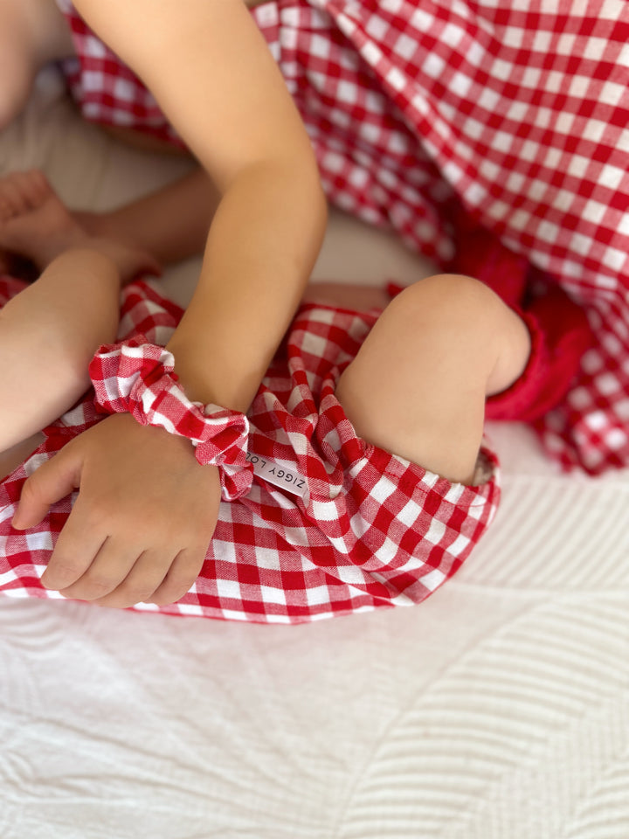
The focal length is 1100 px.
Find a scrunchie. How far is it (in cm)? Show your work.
Position in the image: (171, 408)
Edge pixels: (98, 350), (252, 473)
Size in pixels = sqrt((252 - 98)**2 + (473 - 350)**2) = 197 px
Real size ~ 7.8 cm
Distance = focal length * real size / size in pixels = 1100 * 7.8 / 197 = 43.6 cm
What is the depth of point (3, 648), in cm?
51.8
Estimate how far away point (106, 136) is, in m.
0.60
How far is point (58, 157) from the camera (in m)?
0.59
